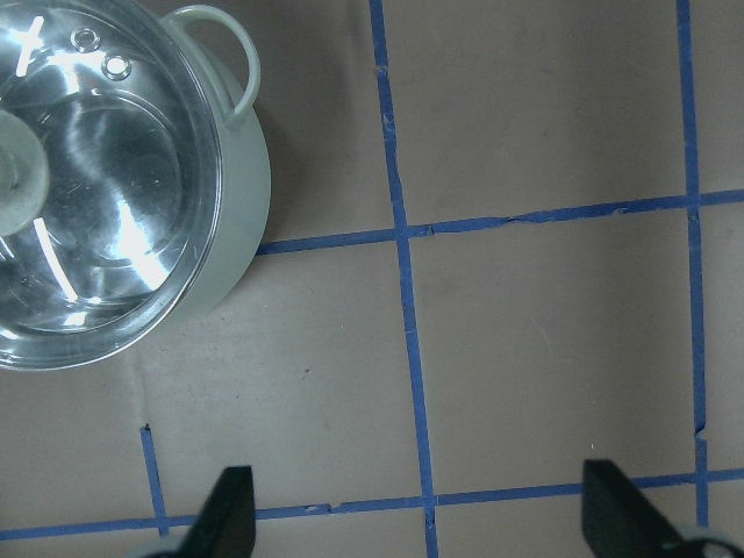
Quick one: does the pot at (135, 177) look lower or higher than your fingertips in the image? Higher.
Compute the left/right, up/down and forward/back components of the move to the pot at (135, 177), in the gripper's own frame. 19.2cm to the left / 10.6cm up / 25.8cm forward.
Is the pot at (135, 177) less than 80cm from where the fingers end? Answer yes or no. Yes.
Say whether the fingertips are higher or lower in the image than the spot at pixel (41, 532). Higher.
